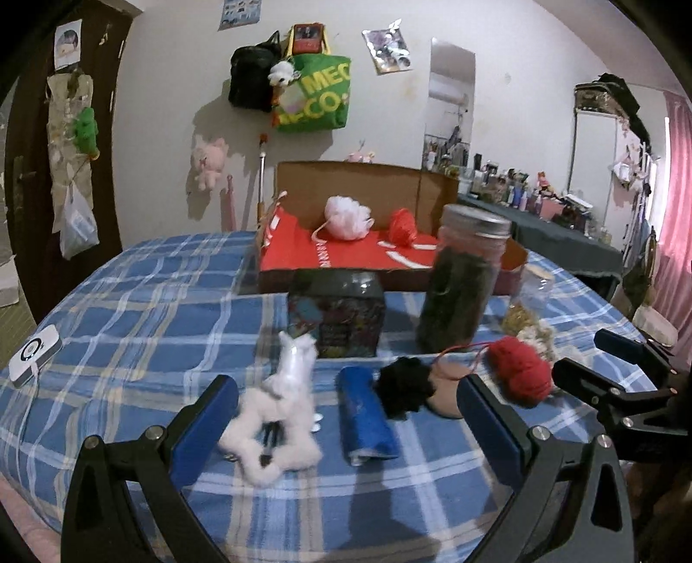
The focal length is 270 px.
Q: How far away does the spot at pixel (x=495, y=225) sit from the point where this was shot, in millimetres? Leave out the unit.
A: 164
Q: Work out how far the spot at pixel (x=297, y=432) is from the camera's viewpoint. Use millimetres. Leave out the unit.
A: 139
Q: I want the depth gap: how far behind the spot at pixel (x=395, y=523) is the spot at pixel (x=357, y=471), in millimetres? Leave out the unit.
A: 29
Q: Okay, the spot at pixel (x=543, y=153) versus the spot at pixel (x=375, y=87): which one's closer to the camera?
A: spot at pixel (x=375, y=87)
